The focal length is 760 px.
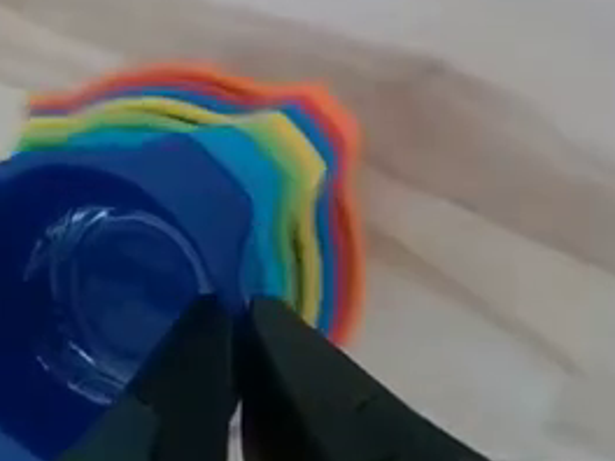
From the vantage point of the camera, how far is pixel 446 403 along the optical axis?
21.8cm

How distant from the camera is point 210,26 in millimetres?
214

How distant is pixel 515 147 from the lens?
20.9cm

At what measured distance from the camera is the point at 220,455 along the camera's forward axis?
0.209 feet

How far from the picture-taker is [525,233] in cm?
21.1

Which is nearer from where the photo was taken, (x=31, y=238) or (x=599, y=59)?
(x=31, y=238)

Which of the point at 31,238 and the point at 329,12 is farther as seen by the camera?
the point at 329,12

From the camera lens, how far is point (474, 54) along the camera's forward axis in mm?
207

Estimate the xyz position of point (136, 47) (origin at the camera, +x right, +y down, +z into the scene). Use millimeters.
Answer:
(-51, -54, 216)

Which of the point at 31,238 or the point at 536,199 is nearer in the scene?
the point at 31,238

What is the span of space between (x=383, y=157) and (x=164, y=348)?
0.448ft

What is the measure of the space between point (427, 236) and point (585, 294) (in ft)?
0.134

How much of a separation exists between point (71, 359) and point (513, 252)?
12.4 centimetres

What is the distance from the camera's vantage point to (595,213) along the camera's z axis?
209 mm

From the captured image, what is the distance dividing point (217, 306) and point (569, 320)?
0.444 feet

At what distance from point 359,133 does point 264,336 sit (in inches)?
5.09

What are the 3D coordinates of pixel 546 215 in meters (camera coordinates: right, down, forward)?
(0.059, -0.004, 0.210)

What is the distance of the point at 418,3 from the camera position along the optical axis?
8.16 inches

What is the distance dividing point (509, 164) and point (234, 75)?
0.077 metres

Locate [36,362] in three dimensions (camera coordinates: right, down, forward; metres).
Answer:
(-0.050, 0.024, 0.133)

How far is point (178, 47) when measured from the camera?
21.5 centimetres
